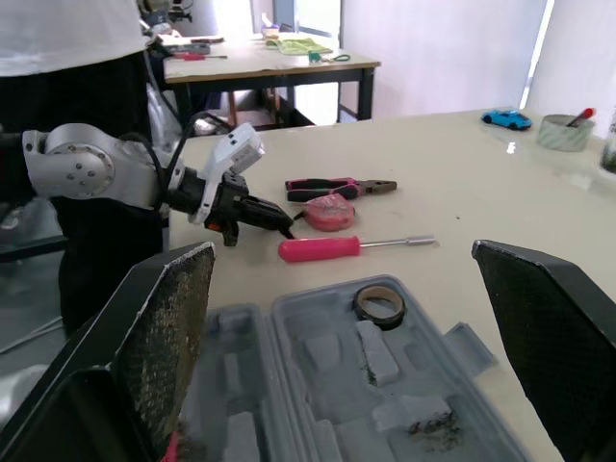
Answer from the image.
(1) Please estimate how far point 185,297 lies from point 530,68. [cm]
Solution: 103.5cm
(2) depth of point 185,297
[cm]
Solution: 7.9cm
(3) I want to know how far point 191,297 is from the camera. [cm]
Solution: 8.2cm
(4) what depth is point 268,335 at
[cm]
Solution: 29.1cm
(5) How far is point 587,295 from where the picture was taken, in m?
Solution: 0.066m
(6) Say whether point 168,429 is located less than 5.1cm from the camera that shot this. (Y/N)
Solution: N
